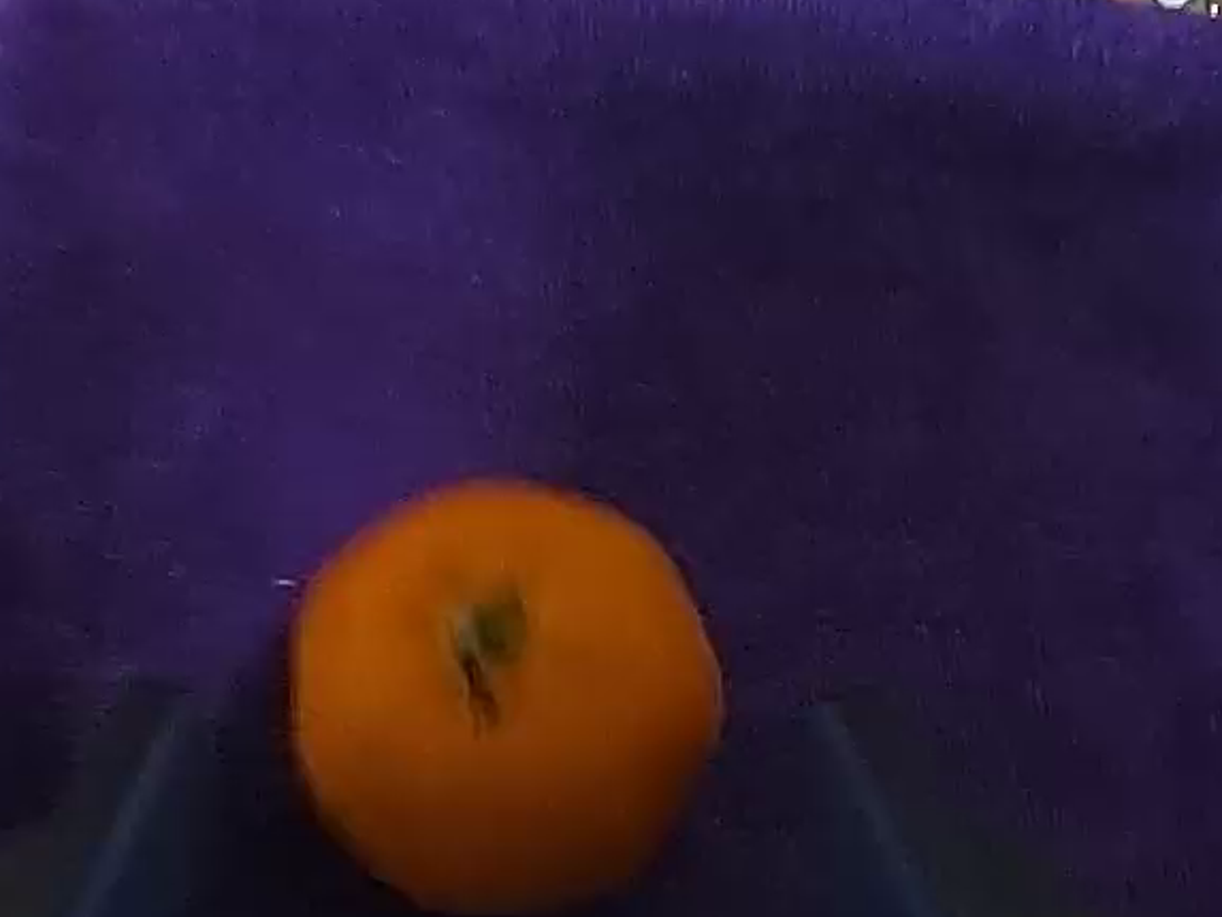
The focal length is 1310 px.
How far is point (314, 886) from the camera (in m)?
0.128
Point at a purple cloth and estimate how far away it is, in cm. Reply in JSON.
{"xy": [1137, 393], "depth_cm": 18.0}
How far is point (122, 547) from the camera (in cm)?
13.6
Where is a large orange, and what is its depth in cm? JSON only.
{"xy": [508, 692], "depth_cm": 11.1}
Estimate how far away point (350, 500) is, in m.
0.151
